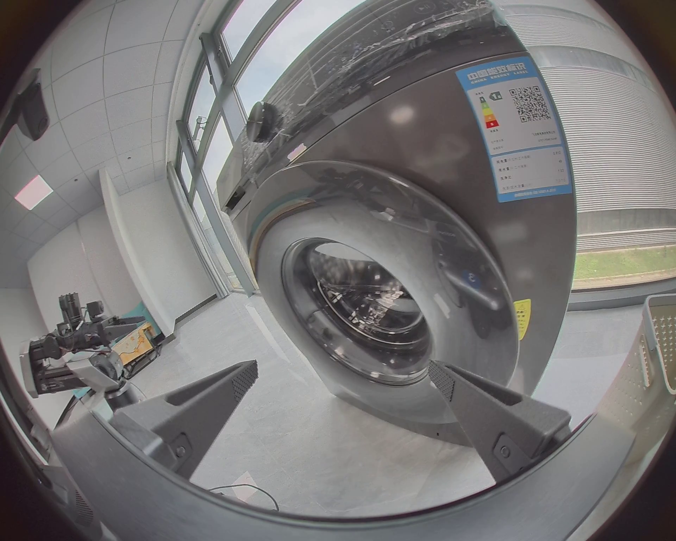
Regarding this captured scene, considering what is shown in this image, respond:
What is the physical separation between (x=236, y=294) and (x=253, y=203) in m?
3.187

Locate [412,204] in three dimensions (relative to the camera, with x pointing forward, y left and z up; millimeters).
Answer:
(160, -69, 63)

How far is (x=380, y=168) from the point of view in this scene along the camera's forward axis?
158 millimetres

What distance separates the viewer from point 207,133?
1431 mm

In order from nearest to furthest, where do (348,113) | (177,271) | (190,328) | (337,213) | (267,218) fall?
(348,113) < (337,213) < (267,218) < (190,328) < (177,271)

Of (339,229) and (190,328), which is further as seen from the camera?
(190,328)

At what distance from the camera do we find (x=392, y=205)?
174 millimetres

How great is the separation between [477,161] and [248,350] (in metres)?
1.467

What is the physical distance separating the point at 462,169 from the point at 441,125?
0.039m

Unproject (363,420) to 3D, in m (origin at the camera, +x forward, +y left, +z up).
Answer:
(0.509, -0.085, -0.506)

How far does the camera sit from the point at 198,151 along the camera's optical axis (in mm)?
1713

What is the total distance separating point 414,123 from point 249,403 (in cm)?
109.7

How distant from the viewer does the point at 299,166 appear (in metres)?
0.209

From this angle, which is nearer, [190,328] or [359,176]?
[359,176]

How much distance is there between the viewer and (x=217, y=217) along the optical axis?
7.126ft

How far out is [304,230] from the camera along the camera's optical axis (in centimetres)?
27.3

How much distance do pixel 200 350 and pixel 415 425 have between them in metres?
1.928

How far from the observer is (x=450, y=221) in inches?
5.73

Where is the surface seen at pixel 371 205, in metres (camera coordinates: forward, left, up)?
(0.188, -0.035, 0.069)

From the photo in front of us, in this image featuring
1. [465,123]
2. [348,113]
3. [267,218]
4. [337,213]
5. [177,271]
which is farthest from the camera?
[177,271]

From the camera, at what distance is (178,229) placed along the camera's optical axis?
2793 mm

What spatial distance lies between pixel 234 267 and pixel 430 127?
2.717 meters
